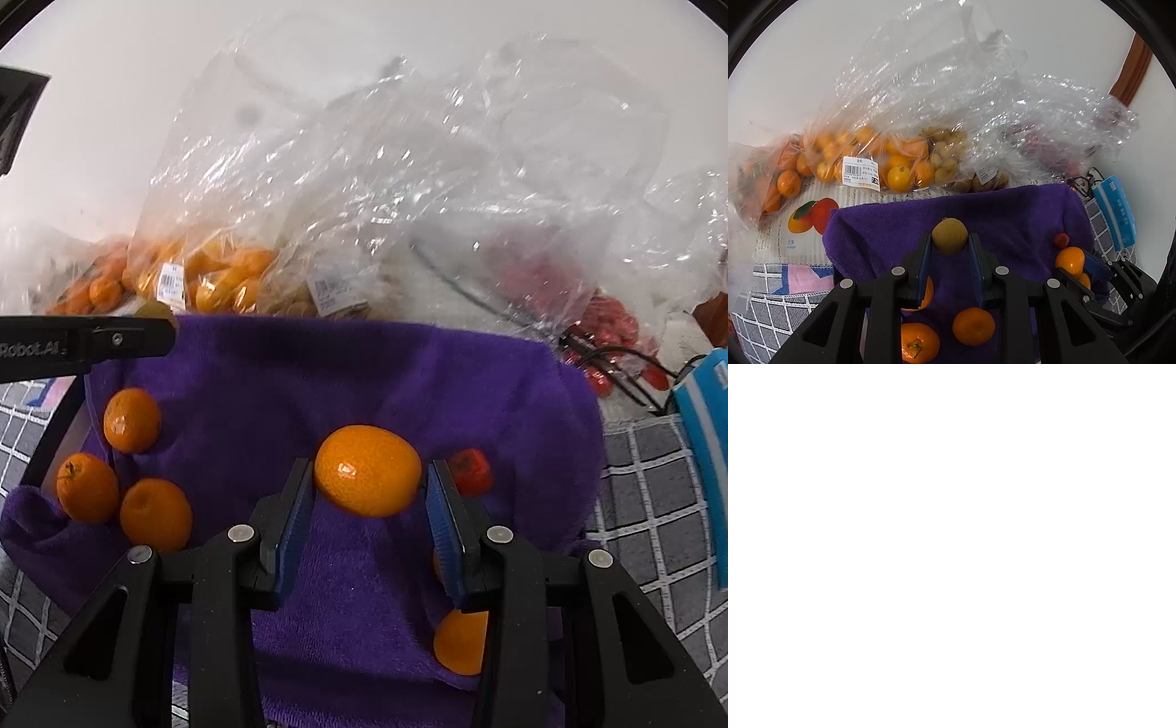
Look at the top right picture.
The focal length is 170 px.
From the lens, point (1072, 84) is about 11.7 cm away.
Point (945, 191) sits 21.7 cm from the camera.
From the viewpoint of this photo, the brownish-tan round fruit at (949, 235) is 11.0 cm away.
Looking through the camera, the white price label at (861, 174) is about 18.4 cm away.
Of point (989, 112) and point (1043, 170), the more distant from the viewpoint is point (1043, 170).
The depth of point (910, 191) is 20.9 cm.
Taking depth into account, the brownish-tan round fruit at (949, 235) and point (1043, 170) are 20.5 cm apart.
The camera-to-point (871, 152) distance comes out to 18.1 cm.
